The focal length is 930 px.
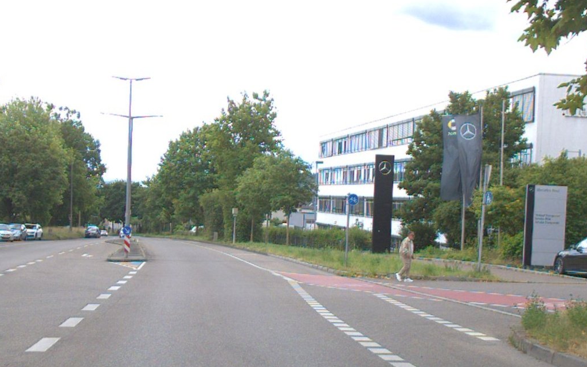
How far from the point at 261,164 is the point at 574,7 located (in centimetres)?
5807

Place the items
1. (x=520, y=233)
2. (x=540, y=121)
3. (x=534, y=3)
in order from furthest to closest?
1. (x=540, y=121)
2. (x=520, y=233)
3. (x=534, y=3)

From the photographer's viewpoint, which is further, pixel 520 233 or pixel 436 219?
pixel 436 219

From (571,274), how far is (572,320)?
1800 cm

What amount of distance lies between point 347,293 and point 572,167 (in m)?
19.3

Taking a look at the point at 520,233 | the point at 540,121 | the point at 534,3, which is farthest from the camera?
the point at 540,121

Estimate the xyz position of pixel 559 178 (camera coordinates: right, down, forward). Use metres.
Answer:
(10.93, -0.19, 39.50)

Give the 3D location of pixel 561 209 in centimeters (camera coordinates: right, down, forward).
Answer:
(1026, 96, 3673)

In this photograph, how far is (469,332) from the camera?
14412 mm

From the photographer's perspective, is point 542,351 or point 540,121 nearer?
point 542,351

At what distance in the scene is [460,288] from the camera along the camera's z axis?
25.8m

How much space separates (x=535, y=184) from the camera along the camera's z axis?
122 feet

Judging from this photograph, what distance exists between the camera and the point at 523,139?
60.6 meters

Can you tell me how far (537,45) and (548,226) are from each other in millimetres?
28384

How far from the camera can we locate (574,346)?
11.3 m

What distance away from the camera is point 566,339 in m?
11.5

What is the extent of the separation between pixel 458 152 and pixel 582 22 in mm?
40041

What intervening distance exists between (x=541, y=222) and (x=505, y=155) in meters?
19.5

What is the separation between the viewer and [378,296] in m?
22.8

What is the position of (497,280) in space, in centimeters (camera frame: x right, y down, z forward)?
(630, 288, 2923)

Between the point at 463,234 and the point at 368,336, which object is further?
the point at 463,234

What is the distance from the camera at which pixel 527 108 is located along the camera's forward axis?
6609cm

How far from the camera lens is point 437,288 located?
2594 centimetres
